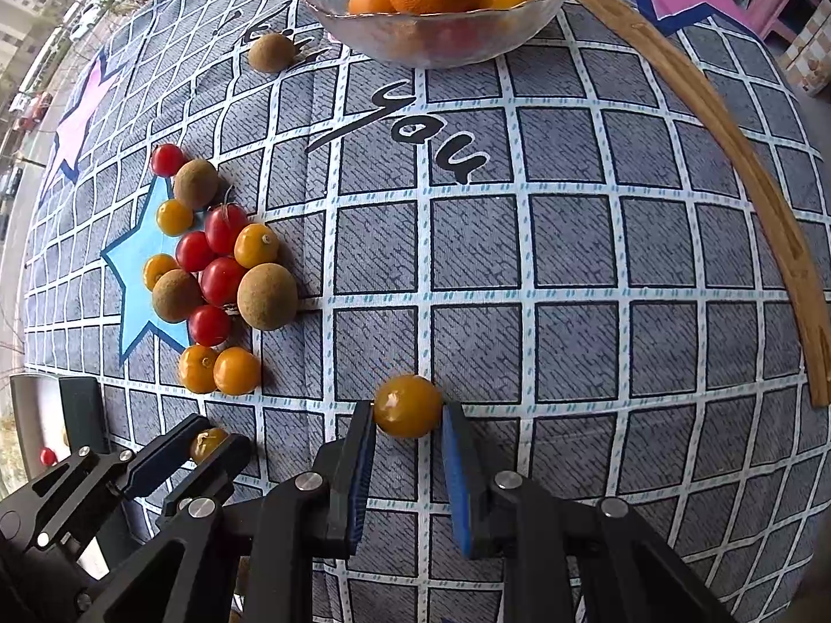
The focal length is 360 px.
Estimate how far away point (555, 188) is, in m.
0.13
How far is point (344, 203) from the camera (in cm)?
14.7
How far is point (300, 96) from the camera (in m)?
0.15
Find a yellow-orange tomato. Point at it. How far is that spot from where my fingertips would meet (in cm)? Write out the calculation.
Where the fingertips would meet: pixel (409, 422), depth ≈ 12.9 cm
Yellow-orange tomato: pixel (407, 406), depth ≈ 11.7 cm
Forward = object depth − fingertip depth = 11.7 − 12.9 = -1.2 cm
Right of the fingertips ≈ -0.1 cm
Down from the fingertips ≈ -0.9 cm
Total distance = √(forward² + right² + down²) = √((-1.2)² + (-0.1)² + (-0.9)²) = 1.5 cm
